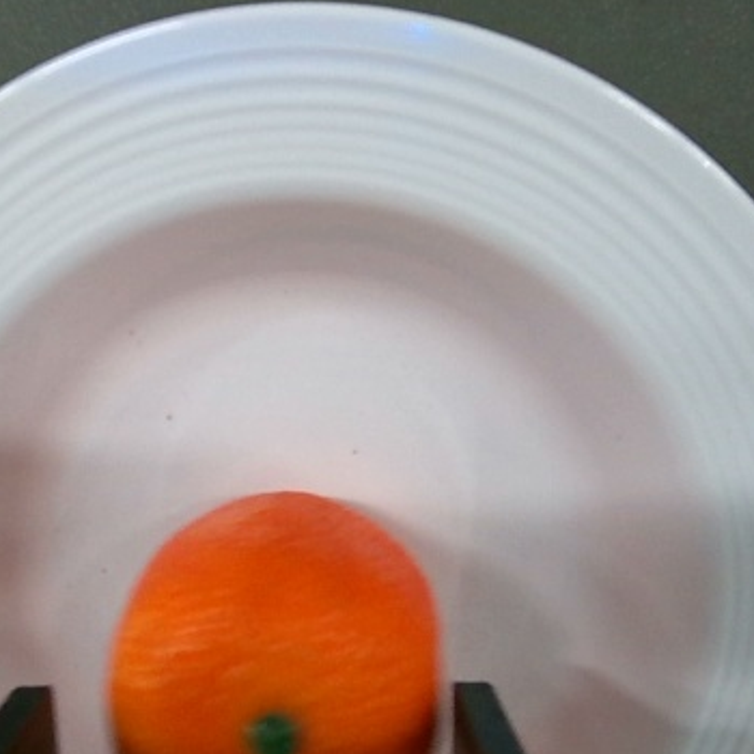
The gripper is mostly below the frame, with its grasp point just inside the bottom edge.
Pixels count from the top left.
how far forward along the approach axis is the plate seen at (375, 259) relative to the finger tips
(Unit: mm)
10
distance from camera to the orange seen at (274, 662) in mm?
133
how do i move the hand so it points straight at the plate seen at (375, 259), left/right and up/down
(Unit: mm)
right: 24 and up: 97
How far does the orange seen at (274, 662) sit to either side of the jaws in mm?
right: 5
